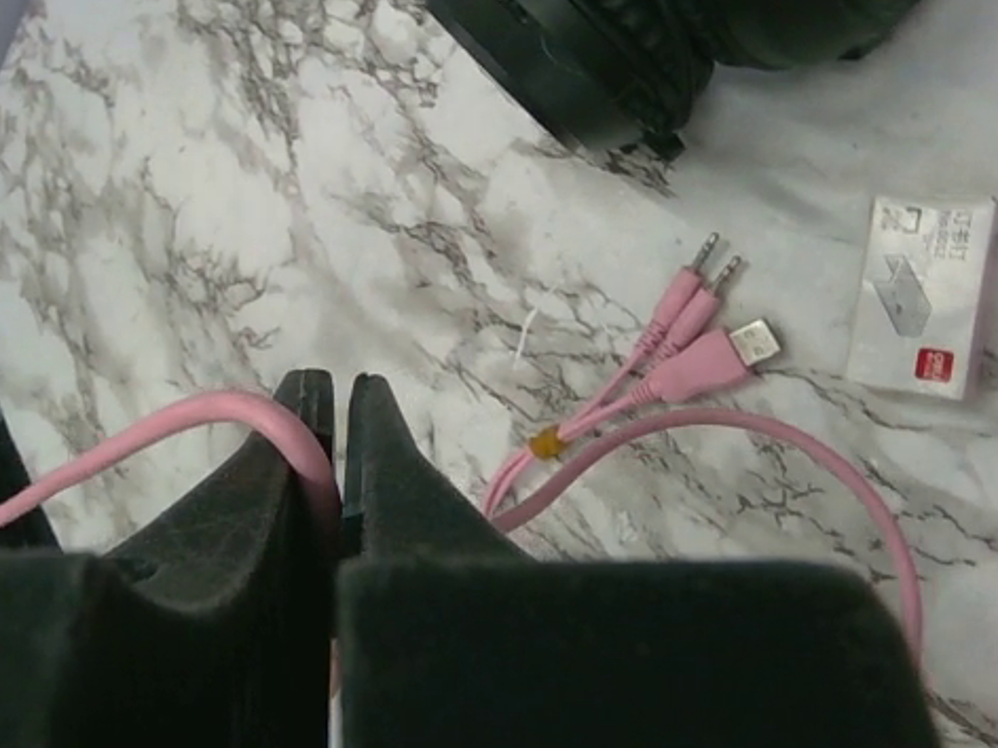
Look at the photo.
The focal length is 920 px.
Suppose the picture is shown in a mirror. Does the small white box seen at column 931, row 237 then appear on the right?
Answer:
No
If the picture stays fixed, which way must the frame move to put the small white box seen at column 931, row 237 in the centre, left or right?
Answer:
Right
